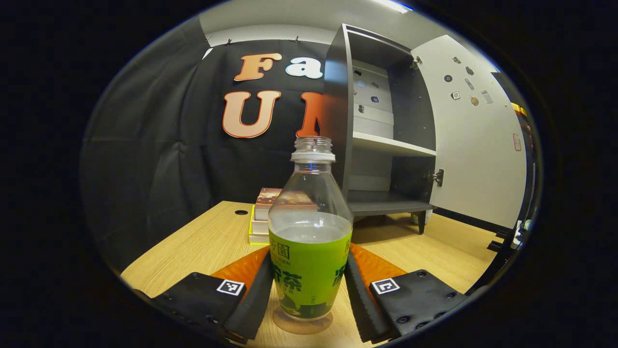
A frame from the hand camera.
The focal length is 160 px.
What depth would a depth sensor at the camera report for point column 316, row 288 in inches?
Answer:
Estimated at 3.6 in.
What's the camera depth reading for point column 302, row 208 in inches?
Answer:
3.9 in or so.
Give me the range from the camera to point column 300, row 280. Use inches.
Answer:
3.5 in, roughly.
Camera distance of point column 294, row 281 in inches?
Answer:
I'd estimate 3.5 in.
